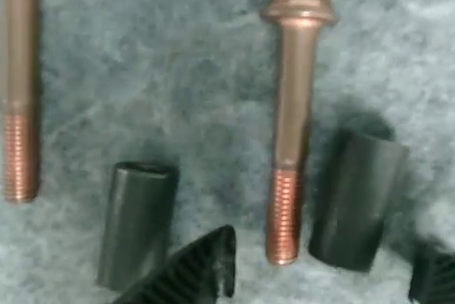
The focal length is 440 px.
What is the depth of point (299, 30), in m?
0.111
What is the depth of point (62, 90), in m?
0.130
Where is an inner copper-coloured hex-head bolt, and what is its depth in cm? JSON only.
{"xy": [294, 108], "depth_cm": 11.5}
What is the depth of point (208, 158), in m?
0.126
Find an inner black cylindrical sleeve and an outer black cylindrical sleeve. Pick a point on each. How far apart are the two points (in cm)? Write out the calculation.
Inner black cylindrical sleeve: pixel (356, 200), depth ≈ 11.0 cm
Outer black cylindrical sleeve: pixel (137, 226), depth ≈ 11.8 cm
Gap in the image plane ≈ 5.8 cm
Depth gap = 11.8 − 11.0 = 0.8 cm
Total distance = √(gap in the image plane² + depth gap²) = √(5.8² + 0.8²) = 5.9 cm
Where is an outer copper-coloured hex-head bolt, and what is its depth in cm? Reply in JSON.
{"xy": [16, 65], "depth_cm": 12.3}
